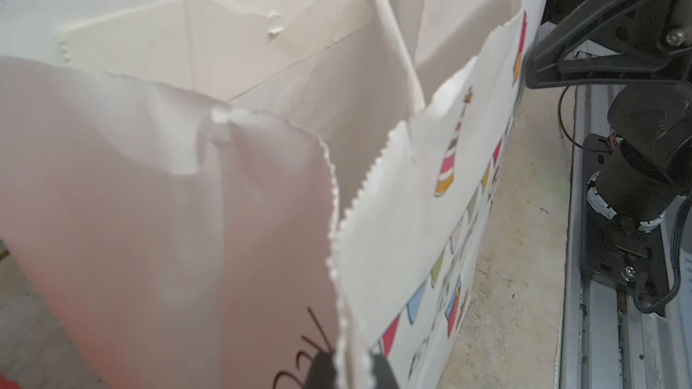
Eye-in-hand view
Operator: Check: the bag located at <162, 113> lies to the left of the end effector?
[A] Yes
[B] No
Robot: [A]
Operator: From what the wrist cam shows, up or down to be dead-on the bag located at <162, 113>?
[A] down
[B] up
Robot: [B]
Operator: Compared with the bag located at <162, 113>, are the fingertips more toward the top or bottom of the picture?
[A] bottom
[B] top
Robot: [A]
